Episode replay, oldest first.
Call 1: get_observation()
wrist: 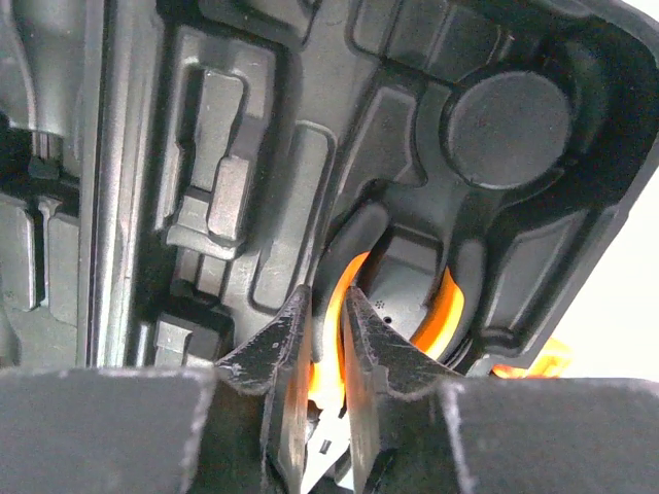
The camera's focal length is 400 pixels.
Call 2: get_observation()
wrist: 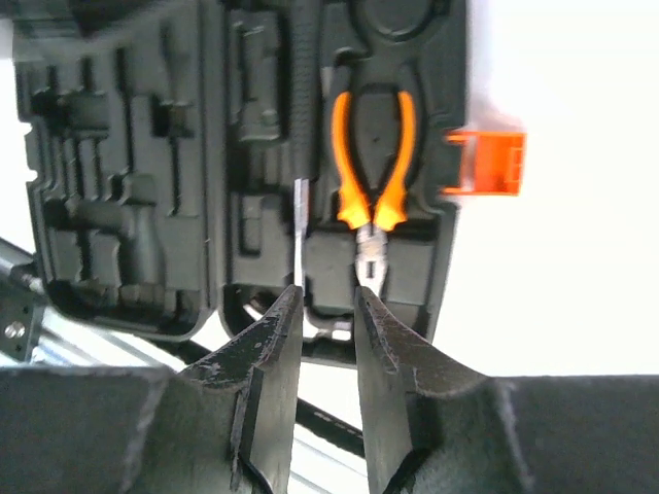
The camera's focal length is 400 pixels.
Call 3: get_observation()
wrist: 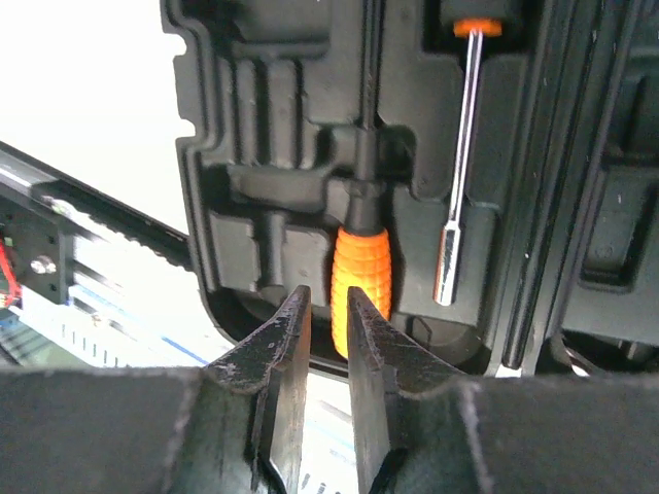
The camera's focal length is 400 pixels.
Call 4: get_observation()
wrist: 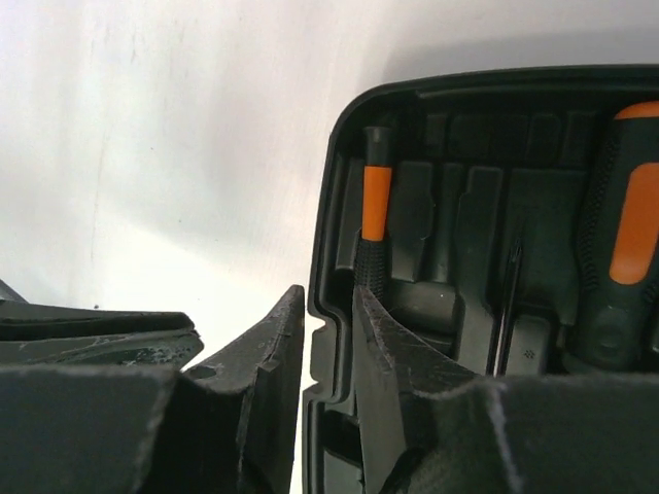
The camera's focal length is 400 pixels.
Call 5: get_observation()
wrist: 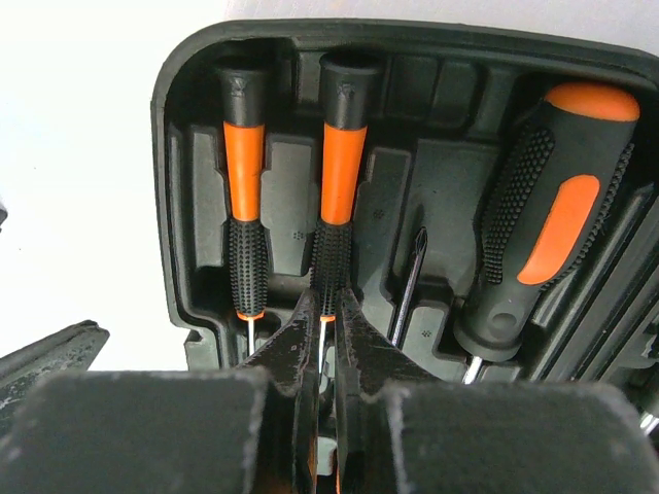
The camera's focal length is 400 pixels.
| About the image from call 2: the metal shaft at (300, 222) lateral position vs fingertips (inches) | 0.7 left |
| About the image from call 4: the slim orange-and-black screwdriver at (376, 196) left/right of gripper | right |
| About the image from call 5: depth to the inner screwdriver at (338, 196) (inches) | 5.1 |
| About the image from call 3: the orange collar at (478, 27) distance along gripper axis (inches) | 2.2 |
